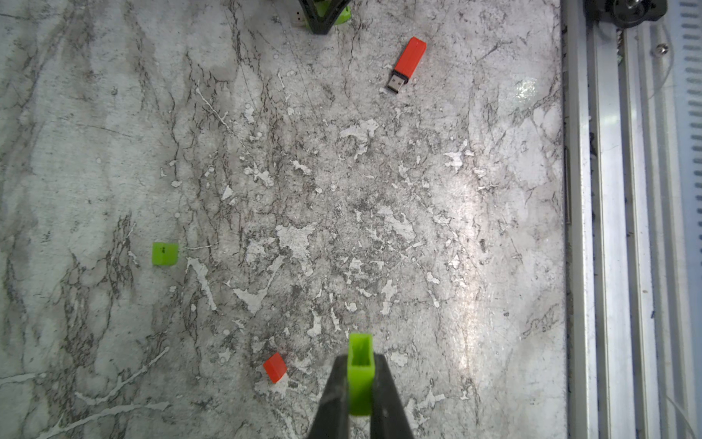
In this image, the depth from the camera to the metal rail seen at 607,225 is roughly 217 millimeters.
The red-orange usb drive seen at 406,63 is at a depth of 236 millimeters.
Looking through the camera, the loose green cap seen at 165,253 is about 206 millimeters away.
